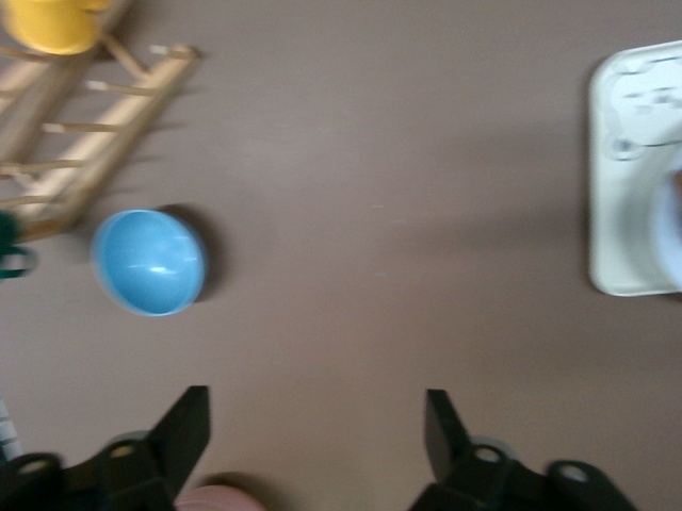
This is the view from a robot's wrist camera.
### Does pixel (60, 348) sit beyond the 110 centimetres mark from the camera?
Nope.

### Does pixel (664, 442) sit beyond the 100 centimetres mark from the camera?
Nope.

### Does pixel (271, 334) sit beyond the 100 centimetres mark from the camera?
Nope.

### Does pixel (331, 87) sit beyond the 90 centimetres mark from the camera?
Nope.

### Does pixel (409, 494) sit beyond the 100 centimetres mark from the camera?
Nope.

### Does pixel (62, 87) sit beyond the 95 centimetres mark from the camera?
Nope.

